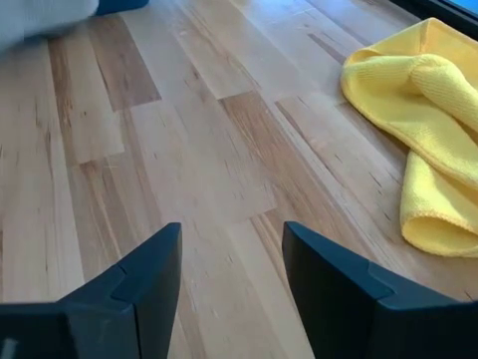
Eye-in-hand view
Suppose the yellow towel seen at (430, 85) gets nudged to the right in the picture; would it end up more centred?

no

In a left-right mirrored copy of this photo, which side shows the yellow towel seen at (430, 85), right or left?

left

